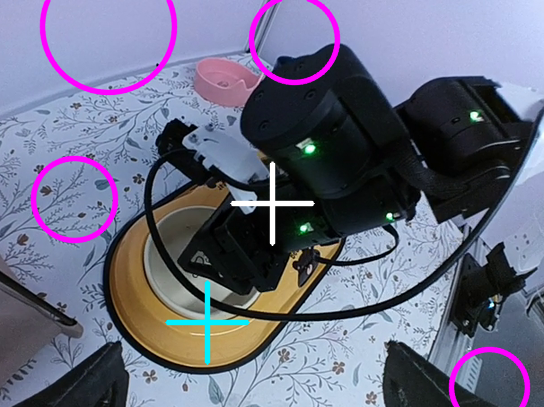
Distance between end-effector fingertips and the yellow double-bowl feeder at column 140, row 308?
~20.2 cm
